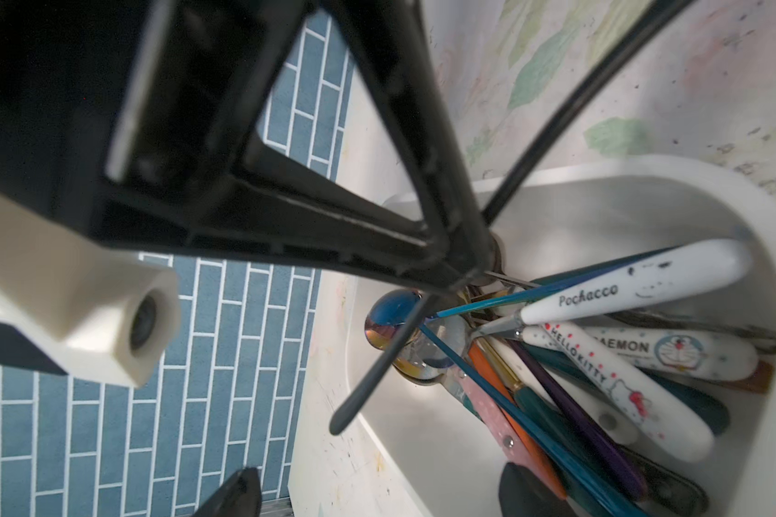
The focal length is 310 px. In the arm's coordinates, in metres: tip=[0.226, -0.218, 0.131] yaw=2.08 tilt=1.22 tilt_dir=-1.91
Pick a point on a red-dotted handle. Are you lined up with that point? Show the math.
Red-dotted handle: at (617, 382)
Spot straight below the gripper: (563, 447)
Error right in the picture ≈ 0.033 m
Error up in the picture ≈ 0.024 m
Picture right, in the arm's axes = (cos(yaw), sin(yaw)) = (cos(2.08), sin(2.08)) = (-0.487, 0.873)
Picture up, in the arm's axes = (-sin(yaw), cos(yaw)) = (-0.873, -0.487)
Move = error right × picture right + error up × picture up = 0.033 × (-0.487, 0.873) + 0.024 × (-0.873, -0.487) = (-0.037, 0.017) m
Goal = tip + move = (0.226, -0.218) + (-0.037, 0.017) = (0.189, -0.201) m
Length of the move = √((-0.037)² + 0.017²) = 0.041 m
Lined up (within 0.02 m)? 0.041 ≥ 0.02, so no
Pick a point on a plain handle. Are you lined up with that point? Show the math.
Plain handle: at (599, 433)
Spot straight below the gripper: (563, 447)
Error right in the picture ≈ 0.013 m
Error up in the picture ≈ 0.007 m
Picture right, in the arm's axes = (cos(yaw), sin(yaw)) = (cos(2.08), sin(2.08)) = (-0.487, 0.873)
Picture up, in the arm's axes = (-sin(yaw), cos(yaw)) = (-0.873, -0.487)
Move = error right × picture right + error up × picture up = 0.013 × (-0.487, 0.873) + 0.007 × (-0.873, -0.487) = (-0.012, 0.008) m
Goal = tip + move = (0.226, -0.218) + (-0.012, 0.008) = (0.214, -0.210) m
Length of the move = √((-0.012)² + 0.008²) = 0.014 m
Lined up (within 0.02 m)? 0.014 < 0.02, so yes
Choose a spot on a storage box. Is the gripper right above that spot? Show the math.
Storage box: at (665, 167)
Spot straight below the gripper: (563, 447)
Error right in the picture ≈ 0.068 m
Error up in the picture ≈ 0.078 m
Picture right, in the arm's axes = (cos(yaw), sin(yaw)) = (cos(2.08), sin(2.08)) = (-0.487, 0.873)
Picture up, in the arm's axes = (-sin(yaw), cos(yaw)) = (-0.873, -0.487)
Move = error right × picture right + error up × picture up = 0.068 × (-0.487, 0.873) + 0.078 × (-0.873, -0.487) = (-0.101, 0.021) m
Goal = tip + move = (0.226, -0.218) + (-0.101, 0.021) = (0.125, -0.197) m
Length of the move = √((-0.101)² + 0.021²) = 0.103 m
Lined up (within 0.02 m)? 0.103 ≥ 0.02, so no
